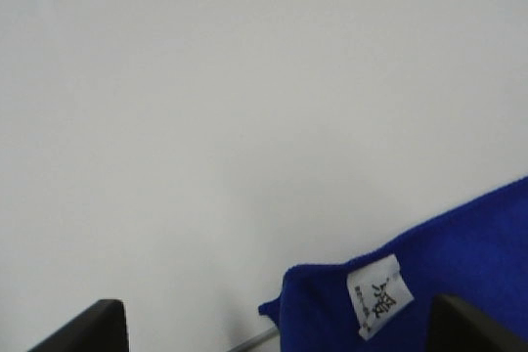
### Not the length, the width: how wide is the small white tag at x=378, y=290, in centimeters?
A grasp on the small white tag at x=378, y=290 requires a jaw opening of about 2.4 centimeters.

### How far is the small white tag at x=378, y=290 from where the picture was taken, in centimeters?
The distance between the lens and the small white tag at x=378, y=290 is 20.9 centimeters.

